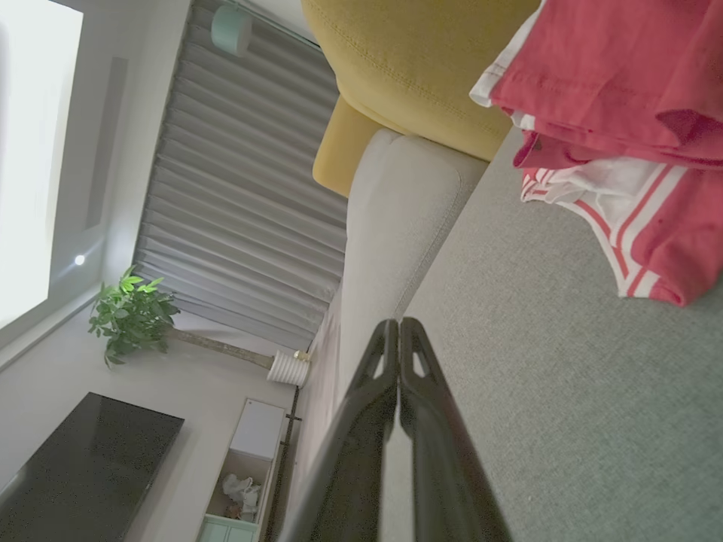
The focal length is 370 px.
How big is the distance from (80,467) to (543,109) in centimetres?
318.1

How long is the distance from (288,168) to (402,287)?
339.0 cm

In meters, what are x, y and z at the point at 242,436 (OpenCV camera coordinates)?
(-0.861, 1.208, 2.688)

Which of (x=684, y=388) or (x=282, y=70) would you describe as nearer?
(x=684, y=388)

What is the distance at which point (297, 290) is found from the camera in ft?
14.01

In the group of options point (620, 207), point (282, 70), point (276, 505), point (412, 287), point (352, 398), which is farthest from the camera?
point (282, 70)

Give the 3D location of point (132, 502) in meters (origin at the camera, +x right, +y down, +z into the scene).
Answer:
(-1.434, 1.445, 2.289)

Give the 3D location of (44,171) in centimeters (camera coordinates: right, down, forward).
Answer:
(-226.9, -71.3, 285.3)

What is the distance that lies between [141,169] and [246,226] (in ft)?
3.49

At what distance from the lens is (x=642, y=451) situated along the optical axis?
133 mm

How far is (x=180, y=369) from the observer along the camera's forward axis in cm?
349.4

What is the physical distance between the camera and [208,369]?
3.60 metres

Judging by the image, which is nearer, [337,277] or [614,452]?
[614,452]

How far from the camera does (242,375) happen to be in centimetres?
371.7

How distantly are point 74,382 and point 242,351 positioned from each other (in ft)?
4.32

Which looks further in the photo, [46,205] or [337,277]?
[337,277]

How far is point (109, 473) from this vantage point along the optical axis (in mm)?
2399

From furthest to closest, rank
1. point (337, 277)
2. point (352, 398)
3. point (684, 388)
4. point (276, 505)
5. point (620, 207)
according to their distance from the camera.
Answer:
point (337, 277), point (276, 505), point (620, 207), point (684, 388), point (352, 398)

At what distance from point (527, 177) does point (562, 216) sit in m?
0.07

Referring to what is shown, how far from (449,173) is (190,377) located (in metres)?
3.45

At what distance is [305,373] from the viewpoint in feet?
12.32

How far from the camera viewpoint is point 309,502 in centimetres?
5.5

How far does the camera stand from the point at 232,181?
3.85m
